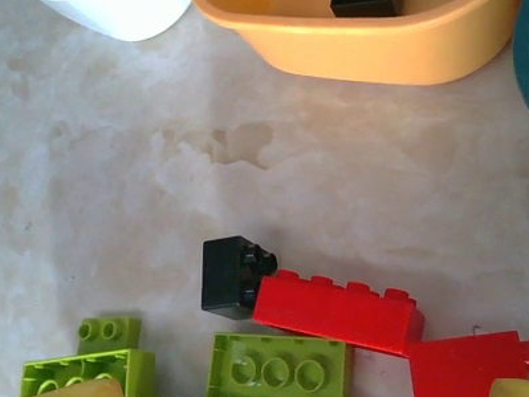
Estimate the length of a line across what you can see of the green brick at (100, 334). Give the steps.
True size ~ 3.3 cm
Edges: (79, 336), (140, 332)
Apparent size = sqrt((140 - 79)**2 + (336 - 332)**2) = 61 px
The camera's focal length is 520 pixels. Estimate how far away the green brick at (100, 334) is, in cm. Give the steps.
Distance from the camera = focal length * true size / apparent size = 520 * 3.3 / 61 = 28.1 cm
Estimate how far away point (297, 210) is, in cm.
26.1
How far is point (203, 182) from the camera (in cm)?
29.0
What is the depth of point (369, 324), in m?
0.196
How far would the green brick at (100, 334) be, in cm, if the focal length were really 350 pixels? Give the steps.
Distance from the camera = focal length * true size / apparent size = 350 * 3.3 / 61 = 18.9 cm
